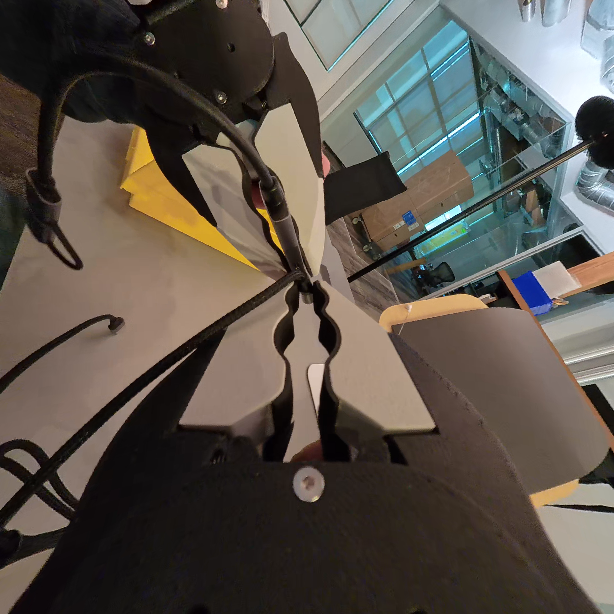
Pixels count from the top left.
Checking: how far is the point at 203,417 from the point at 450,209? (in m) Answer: About 4.53 m.
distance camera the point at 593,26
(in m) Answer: About 2.26 m.
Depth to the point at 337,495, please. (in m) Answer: About 0.05 m.
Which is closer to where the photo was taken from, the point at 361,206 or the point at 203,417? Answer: The point at 203,417.
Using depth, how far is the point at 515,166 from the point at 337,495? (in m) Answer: About 5.49 m.
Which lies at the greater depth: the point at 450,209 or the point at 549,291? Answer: The point at 450,209.
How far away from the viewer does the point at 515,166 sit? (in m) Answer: About 3.94 m.
